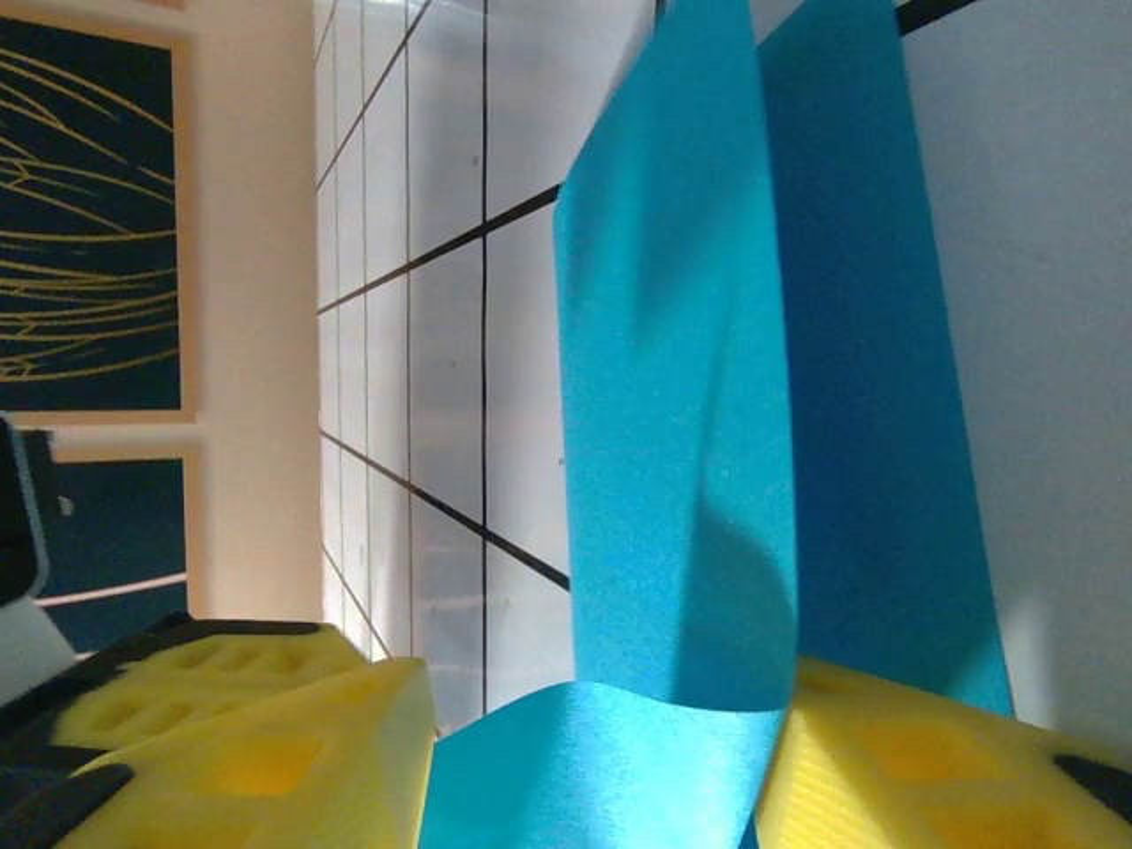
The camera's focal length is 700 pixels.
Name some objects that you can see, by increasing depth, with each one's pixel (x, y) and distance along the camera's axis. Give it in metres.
- framed picture: [98, 225], 0.576 m
- framed picture: [122, 550], 0.598 m

